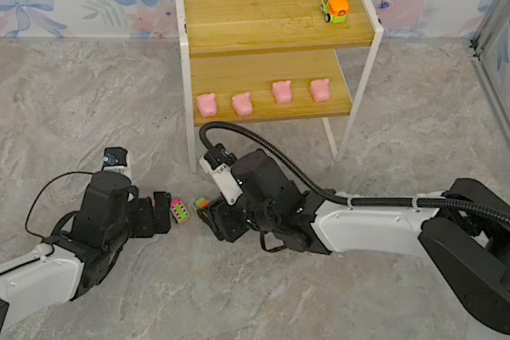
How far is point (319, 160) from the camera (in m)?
1.029
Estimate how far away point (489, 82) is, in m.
1.194
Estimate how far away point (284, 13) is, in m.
0.804
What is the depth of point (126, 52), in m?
1.209
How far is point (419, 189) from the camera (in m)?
0.986
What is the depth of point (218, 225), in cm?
84.3
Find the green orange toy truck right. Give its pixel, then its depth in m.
(335, 7), 0.767 m
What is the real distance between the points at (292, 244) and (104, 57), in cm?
66.6
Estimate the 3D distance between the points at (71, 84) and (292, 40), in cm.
56.8
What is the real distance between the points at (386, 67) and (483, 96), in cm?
21.1
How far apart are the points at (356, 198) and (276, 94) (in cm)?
30.3
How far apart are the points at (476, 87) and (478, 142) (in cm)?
15.5
